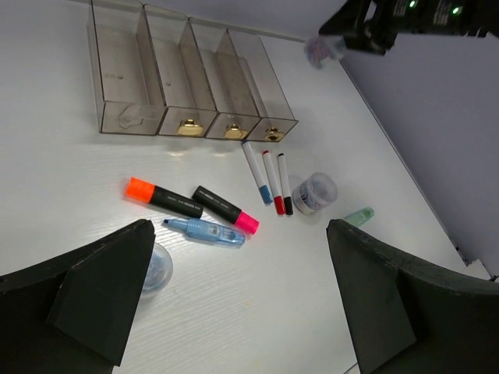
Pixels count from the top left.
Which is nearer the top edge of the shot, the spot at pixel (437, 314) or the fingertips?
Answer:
The fingertips.
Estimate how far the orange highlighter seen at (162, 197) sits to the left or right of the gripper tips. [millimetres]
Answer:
left by 110
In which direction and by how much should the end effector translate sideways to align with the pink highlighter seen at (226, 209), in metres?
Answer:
left by 0.030
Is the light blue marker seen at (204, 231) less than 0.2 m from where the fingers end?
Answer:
No.
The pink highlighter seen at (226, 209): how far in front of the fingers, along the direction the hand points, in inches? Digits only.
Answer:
6.9
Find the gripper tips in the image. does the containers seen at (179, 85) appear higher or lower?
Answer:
Higher.
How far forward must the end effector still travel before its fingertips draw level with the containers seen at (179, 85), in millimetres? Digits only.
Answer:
397
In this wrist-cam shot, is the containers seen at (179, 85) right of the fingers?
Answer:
No.
